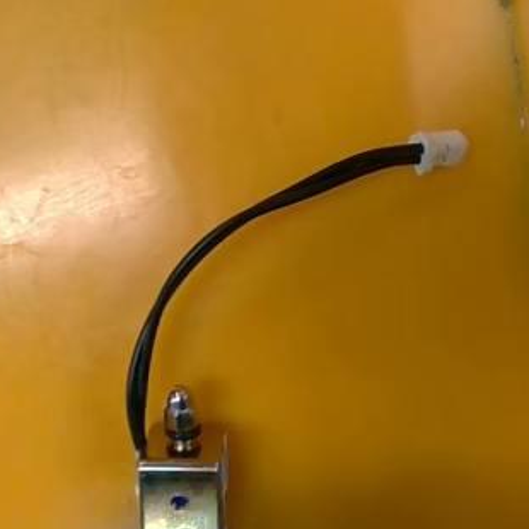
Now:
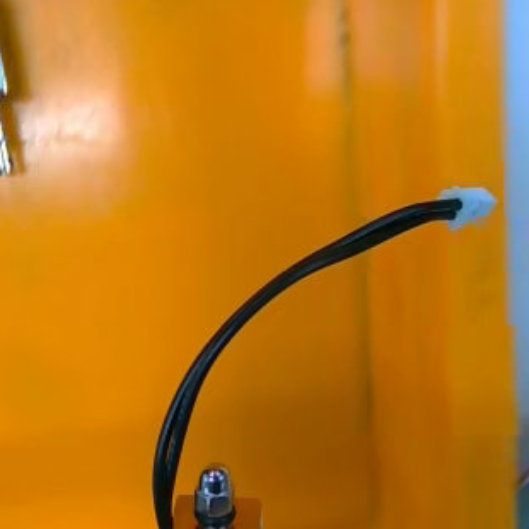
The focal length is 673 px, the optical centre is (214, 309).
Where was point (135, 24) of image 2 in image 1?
[103, 35]
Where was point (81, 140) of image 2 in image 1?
[27, 248]
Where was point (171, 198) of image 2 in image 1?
[195, 334]
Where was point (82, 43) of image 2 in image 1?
[14, 79]
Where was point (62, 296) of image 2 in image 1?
[24, 509]
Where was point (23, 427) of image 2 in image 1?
out of view
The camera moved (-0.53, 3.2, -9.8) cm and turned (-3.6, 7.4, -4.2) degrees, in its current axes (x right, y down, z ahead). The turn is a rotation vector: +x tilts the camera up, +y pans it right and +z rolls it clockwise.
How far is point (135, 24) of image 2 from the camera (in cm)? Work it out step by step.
Same point in image 1: (103, 35)
Lens distortion: small
Corrected for the turn = (103, 35) rotated by (3.6, -7.4, 4.2) degrees = (30, -36)
Parallax in x = 30 - 135 = -105 px
Pixels from centre = 30 - 214 = -184 px
Depth = (focal length * move right - pixels from centre * move ahead) / parallax = (673 * (-0.53) - (-184) * (-9.8)) / (-105) = (-356.69 - 1803.2) / (-105) = -2159.89 / (-105) = 20.6 cm
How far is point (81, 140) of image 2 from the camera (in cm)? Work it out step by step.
Same point in image 1: (27, 248)
Lens distortion: small
Corrected for the turn = (27, 248) rotated by (3.6, -7.4, 4.2) degrees = (-66, 184)
Parallax in x = -66 - 81 = -147 px
Pixels from centre = -66 - 214 = -280 px
Depth = (focal length * move right - pixels from centre * move ahead) / parallax = (673 * (-0.53) - (-280) * (-9.8)) / (-147) = (-356.69 - 2744) / (-147) = -3100.69 / (-147) = 21.1 cm
